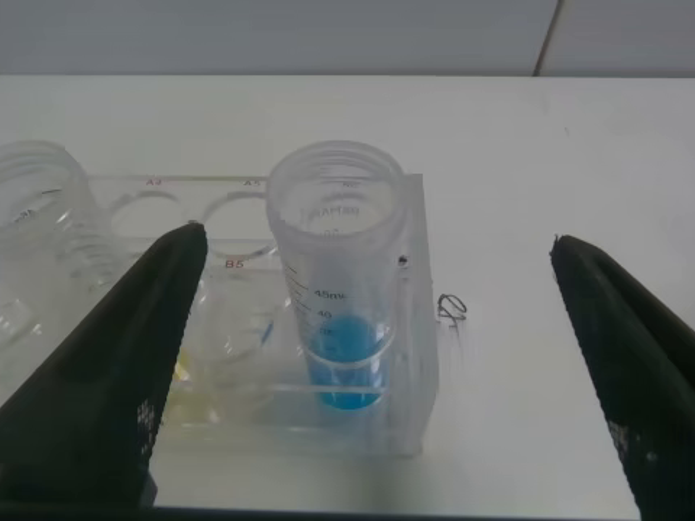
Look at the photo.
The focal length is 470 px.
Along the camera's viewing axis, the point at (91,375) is 3 inches out.
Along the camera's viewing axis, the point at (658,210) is 10 inches out.
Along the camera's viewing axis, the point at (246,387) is 8 inches out.
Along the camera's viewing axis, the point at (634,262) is 9 inches out.
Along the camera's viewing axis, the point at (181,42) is 13 inches out.
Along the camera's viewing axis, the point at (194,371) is 8 inches out.
